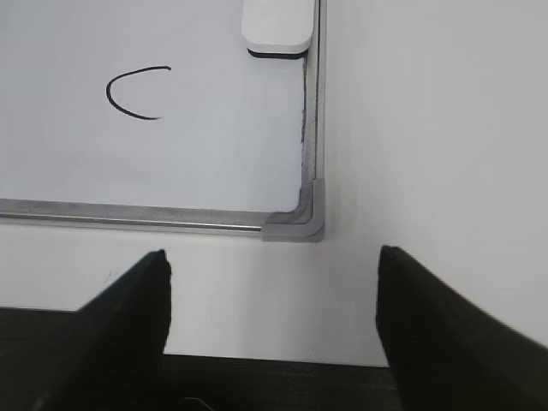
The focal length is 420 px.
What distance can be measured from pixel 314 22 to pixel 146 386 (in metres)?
0.343

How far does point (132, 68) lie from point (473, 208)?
0.303 metres

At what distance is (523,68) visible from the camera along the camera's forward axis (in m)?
0.363

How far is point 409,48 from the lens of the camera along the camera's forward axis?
0.375 m

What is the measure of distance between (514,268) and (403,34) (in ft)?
0.716

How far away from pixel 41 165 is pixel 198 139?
125 mm

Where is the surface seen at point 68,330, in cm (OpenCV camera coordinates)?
(-3.8, 2.6, 7.8)

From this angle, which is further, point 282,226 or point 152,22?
point 152,22

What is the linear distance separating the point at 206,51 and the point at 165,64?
1.48 inches

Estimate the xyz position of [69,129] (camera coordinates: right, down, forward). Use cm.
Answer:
(-17.0, -4.9, 34.9)

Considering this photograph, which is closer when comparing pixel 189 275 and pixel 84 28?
pixel 189 275

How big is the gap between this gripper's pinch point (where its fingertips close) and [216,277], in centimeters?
19.3

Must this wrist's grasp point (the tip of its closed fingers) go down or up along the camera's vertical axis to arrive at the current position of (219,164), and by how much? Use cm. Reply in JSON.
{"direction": "up", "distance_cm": 4.5}

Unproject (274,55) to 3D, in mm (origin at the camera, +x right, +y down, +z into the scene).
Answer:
(-1, -116, 364)

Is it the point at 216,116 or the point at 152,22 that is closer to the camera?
the point at 216,116

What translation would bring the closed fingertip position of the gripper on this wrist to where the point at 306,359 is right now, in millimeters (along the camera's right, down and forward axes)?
(21, 88, 162)

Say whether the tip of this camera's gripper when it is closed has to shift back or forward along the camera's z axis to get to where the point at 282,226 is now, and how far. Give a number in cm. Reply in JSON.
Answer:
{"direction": "forward", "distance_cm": 18.2}

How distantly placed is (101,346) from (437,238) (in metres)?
0.280

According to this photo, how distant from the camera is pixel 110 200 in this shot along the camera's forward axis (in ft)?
1.065

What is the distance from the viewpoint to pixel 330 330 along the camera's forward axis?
0.947 ft

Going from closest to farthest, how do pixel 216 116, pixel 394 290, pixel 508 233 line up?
1. pixel 394 290
2. pixel 508 233
3. pixel 216 116

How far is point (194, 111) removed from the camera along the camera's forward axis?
1.152 ft

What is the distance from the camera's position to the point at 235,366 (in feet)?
0.935

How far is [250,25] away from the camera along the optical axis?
36.2 centimetres

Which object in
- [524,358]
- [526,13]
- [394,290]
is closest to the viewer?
[524,358]

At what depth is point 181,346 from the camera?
28.9 cm

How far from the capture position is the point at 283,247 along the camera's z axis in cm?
31.2
